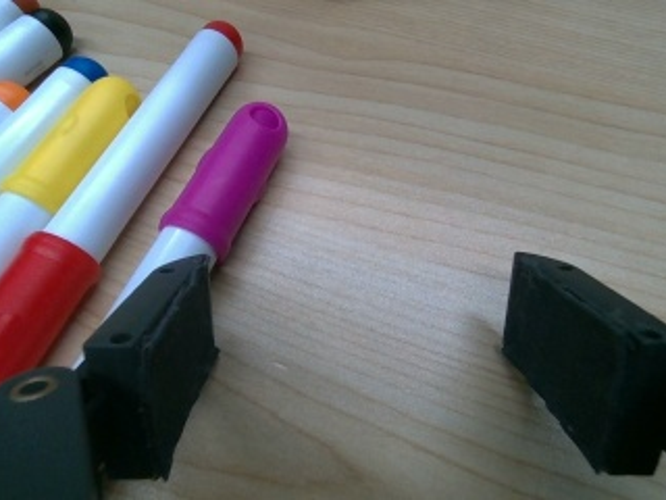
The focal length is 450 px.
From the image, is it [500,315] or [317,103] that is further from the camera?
[317,103]

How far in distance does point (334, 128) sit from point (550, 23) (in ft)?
0.317

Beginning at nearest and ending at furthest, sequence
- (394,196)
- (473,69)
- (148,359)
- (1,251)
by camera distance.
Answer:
(148,359) < (1,251) < (394,196) < (473,69)

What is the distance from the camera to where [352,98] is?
14.8cm

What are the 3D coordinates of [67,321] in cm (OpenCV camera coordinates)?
(-6.4, 1.7, 10.7)

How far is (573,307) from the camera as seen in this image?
2.85 inches

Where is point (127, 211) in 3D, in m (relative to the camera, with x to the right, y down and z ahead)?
(-0.053, -0.010, 0.115)

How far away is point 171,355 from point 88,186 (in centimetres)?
6.4

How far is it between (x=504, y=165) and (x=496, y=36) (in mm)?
61

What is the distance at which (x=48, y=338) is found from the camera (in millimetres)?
99

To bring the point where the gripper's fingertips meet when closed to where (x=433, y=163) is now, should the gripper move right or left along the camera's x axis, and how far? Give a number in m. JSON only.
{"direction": "right", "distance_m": 0.024}

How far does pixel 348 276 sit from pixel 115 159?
0.067m

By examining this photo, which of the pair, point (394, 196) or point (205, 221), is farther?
point (394, 196)

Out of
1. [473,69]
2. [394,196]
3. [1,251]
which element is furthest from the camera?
[473,69]

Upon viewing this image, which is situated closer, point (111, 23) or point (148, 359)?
point (148, 359)

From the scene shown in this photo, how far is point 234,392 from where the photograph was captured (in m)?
0.100

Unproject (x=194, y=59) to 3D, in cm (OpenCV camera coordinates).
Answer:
(-4.1, -5.7, 13.4)

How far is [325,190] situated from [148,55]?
0.283 ft

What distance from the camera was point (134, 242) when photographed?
119 mm

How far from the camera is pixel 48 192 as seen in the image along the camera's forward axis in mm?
109

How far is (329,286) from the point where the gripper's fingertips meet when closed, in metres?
0.007

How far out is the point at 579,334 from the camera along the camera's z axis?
0.071 metres

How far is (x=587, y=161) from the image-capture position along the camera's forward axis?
0.136 meters

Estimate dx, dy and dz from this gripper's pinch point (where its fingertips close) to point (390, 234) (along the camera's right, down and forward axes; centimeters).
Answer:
(1.0, -1.1, 0.9)

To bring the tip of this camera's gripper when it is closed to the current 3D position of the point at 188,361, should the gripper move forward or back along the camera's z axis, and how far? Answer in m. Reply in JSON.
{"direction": "back", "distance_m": 0.038}

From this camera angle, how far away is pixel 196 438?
0.095 meters

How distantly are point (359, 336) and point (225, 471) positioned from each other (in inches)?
1.61
